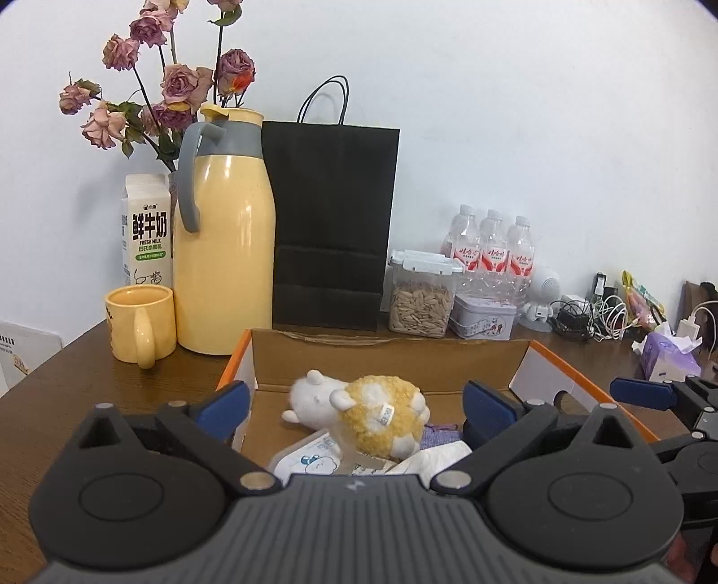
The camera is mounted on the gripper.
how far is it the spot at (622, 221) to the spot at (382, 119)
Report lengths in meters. 0.666 m
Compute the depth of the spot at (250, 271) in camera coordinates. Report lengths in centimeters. 40.0 cm
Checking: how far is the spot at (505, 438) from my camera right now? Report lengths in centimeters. 7.4 cm
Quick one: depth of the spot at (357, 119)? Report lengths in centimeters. 56.6 cm
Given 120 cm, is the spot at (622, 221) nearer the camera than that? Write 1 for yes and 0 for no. 1
